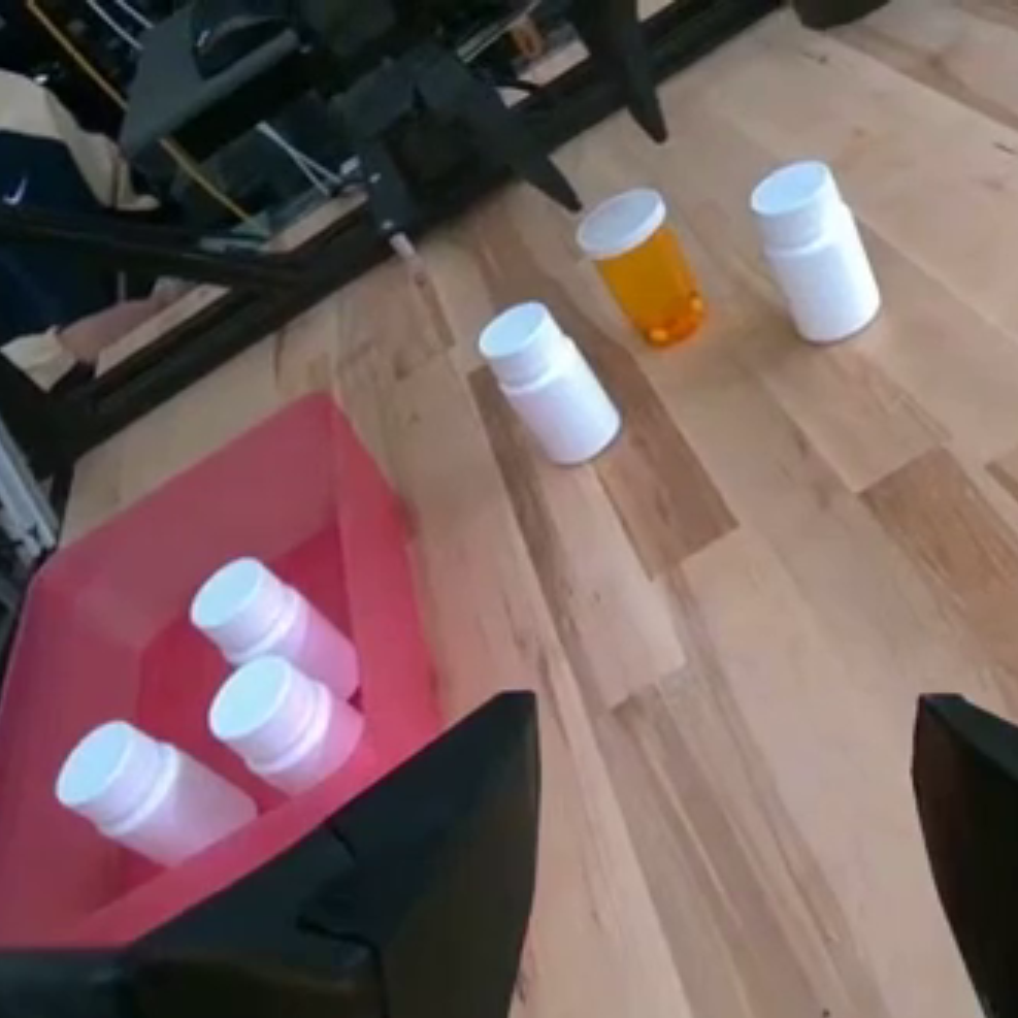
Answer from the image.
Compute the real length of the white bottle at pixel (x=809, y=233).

Probably 3.1 inches.

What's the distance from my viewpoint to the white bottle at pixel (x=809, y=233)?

Its depth is about 16.5 inches.

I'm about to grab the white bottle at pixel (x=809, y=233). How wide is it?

1.5 inches or so.

